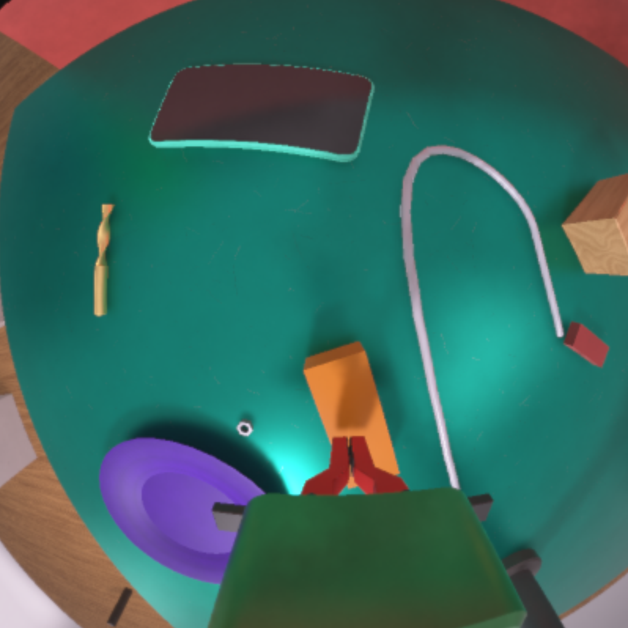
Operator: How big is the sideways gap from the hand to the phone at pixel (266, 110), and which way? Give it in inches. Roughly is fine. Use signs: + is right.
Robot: -2
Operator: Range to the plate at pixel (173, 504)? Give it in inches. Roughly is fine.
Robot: 8
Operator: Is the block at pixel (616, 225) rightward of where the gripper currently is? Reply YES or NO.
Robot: YES.
